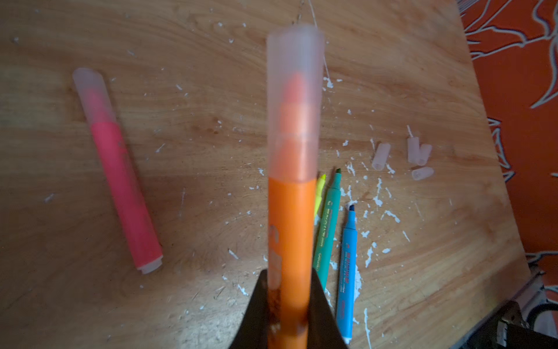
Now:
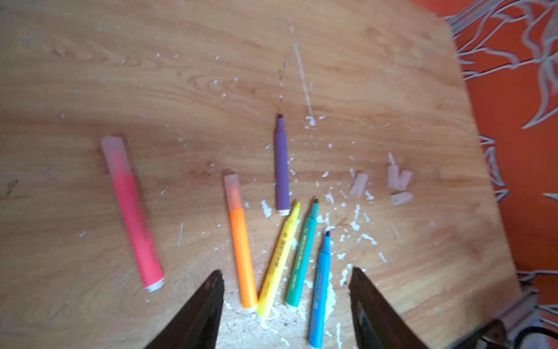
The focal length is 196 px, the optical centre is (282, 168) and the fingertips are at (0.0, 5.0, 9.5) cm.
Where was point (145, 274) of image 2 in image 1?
[136, 253]
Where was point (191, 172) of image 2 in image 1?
[194, 129]
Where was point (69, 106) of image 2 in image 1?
[26, 28]
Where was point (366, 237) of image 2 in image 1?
[389, 214]
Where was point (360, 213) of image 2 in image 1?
[382, 188]
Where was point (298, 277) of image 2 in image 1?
[323, 256]
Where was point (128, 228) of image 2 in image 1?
[112, 191]
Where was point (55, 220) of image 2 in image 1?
[8, 177]
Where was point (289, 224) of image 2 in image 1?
[315, 196]
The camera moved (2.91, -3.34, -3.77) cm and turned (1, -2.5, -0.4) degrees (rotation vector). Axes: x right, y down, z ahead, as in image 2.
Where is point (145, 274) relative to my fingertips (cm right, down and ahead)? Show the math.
Same point in image 1: (136, 253)
Lens distortion: small, but non-square pixels can throw off triangulation
Depth by eye ≈ 16.6 cm
Right of the camera ≈ -11.7 cm
Down from the camera ≈ 8.5 cm
Offset = (right, down, depth) - fingertips = (-11.7, 8.5, 16.6) - (0.0, 5.0, 9.5) = (-11.7, 3.5, 7.1) cm
Between the fingers? no
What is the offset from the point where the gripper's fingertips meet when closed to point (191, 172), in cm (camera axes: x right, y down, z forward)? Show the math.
Same point in image 1: (194, 129)
Lens distortion: small
Without the rotation = (194, 129) rotated by (-1, 2.5, 0.4) degrees = (205, 133)
Disparity in y = 133 - 172 = -39 px
Pixels from centre = 133 - 168 = -35 px
Depth = (focal length * move down - pixels from centre * move ahead) / disparity = (196 * (-3.34) - (-35) * (-3.77)) / (-39) = (-654.64 - 131.95) / (-39) = -786.59 / (-39) = 20.2 cm
Right of the camera = (x - centre x) * depth / focal length = (191 - 282) * 20.2 / 196 = -9.4 cm
Down from the camera = (y - centre y) * depth / focal length = (172 - 168) * 20.2 / 196 = 0.4 cm
Offset = (right, down, depth) - fingertips = (-9.4, 0.4, 20.2) - (0.0, 5.0, 9.5) = (-9.4, -4.6, 10.7) cm
Between the fingers? no
